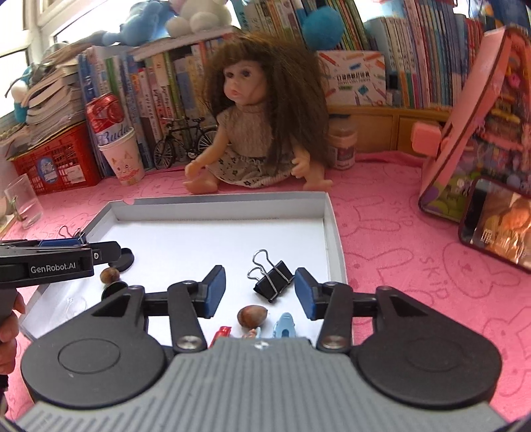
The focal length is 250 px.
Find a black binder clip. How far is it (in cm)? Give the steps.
Position in the image: (273, 282)
Edges: (255, 291), (275, 265)
Span in pixels = sqrt((275 - 255)^2 + (291 - 265)^2) = 33 px
Physical span: about 2.9 cm
Distance = focal length * physical span / span in pixels = 250 * 2.9 / 33 = 22.0 cm
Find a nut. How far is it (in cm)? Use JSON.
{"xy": [251, 317], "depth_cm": 17.5}
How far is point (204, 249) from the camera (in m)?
0.265
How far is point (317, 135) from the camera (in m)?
0.326
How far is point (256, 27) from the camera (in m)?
0.364
